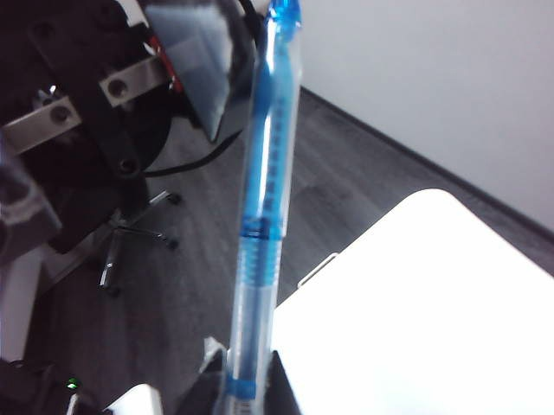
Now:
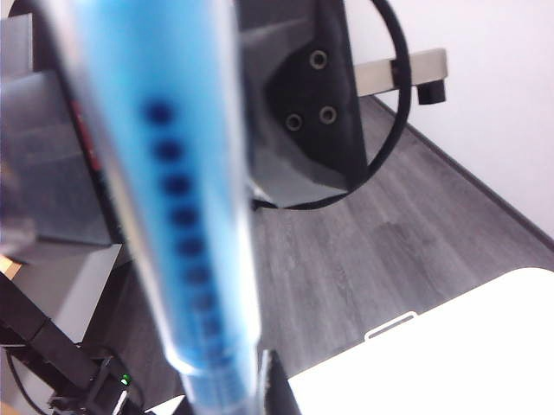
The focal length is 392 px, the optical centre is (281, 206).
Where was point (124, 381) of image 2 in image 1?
[71, 386]
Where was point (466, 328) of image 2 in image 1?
[379, 253]
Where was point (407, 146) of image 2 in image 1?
[311, 111]
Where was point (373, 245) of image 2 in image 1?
[298, 210]
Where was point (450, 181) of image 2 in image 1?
[354, 137]
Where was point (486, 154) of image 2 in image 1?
[379, 105]
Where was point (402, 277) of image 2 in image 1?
[329, 233]
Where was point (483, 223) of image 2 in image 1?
[388, 169]
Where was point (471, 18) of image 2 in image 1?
out of view
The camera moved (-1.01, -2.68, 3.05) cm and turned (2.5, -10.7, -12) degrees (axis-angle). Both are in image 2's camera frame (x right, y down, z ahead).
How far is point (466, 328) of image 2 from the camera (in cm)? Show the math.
In image 1: (379, 253)
Lens distortion: small
Corrected for the turn = (379, 253) rotated by (-2.5, 10.7, 12) degrees = (447, 303)
Shift in y = 303 - 328 = -25 px
Pixels from centre = 303 - 206 = 97 px
Depth = (focal length * move down - pixels from centre * move ahead) / shift = (392 * (-2.68) - 97 * 3.05) / (-25) = (-1050.56 - 295.85) / (-25) = -1346.41 / (-25) = 53.9 cm
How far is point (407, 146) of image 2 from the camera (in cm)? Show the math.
In image 1: (311, 111)
Lens distortion: small
Corrected for the turn = (311, 111) rotated by (-2.5, 10.7, 12) degrees = (404, 142)
Shift in y = 142 - 146 = -4 px, too small to triangulate
Depth by eye ≈ 234.4 cm
